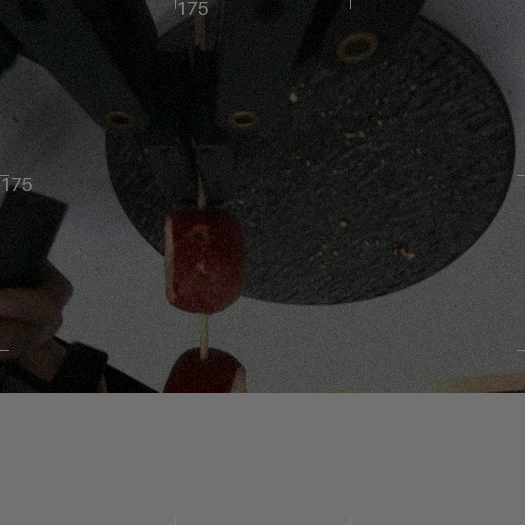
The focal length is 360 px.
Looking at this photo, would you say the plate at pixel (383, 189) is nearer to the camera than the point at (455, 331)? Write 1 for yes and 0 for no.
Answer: 1
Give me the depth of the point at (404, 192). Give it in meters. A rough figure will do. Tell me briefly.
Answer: I'd estimate 0.20m.
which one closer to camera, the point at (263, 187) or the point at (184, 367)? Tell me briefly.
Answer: Pretty sure it's the point at (184, 367).
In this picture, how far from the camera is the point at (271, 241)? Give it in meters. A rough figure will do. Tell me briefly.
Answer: 0.24m from the camera.
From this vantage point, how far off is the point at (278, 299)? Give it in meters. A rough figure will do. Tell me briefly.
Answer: The depth is 0.27m.
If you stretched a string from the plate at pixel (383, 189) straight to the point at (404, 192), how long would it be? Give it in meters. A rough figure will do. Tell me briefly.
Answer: Close to 0.01m.
